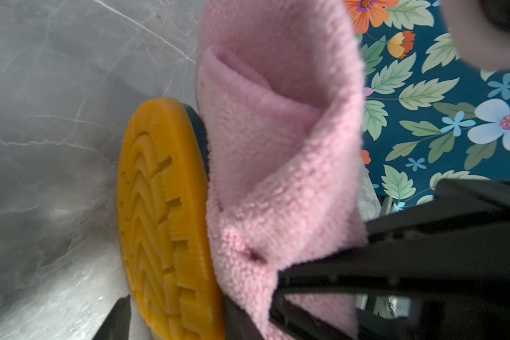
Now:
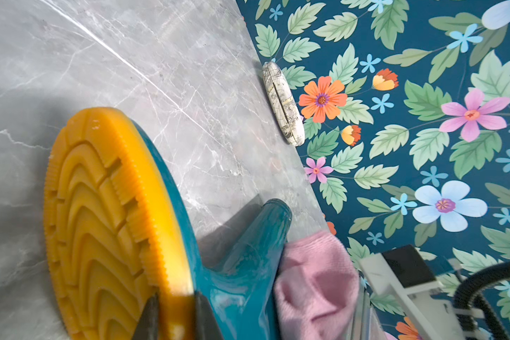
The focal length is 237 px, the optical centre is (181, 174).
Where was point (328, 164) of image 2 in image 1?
[368, 84]
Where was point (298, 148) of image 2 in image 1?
hidden
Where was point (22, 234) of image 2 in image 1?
[36, 236]
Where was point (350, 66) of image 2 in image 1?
out of view
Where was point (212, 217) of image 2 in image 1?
hidden
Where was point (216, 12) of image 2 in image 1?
out of view
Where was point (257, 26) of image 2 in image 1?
out of view
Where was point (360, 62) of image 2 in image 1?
out of view
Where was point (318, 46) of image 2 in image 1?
out of view
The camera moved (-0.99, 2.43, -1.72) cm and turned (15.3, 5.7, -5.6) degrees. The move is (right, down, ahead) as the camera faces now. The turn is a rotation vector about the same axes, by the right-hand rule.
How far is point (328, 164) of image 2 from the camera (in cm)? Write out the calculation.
Match in image 1: (368, 84)
Lens distortion: small
Without the rotation = (368, 84) rotated by (-15.3, -5.7, 5.6) degrees = (328, 170)
Parallax in y = 170 - 164 = 6 px, too small to triangulate
Depth by eye ≈ 53.8 cm
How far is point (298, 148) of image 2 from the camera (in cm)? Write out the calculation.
Match in image 1: hidden, so can't triangulate
Depth by eye ≈ 56.7 cm
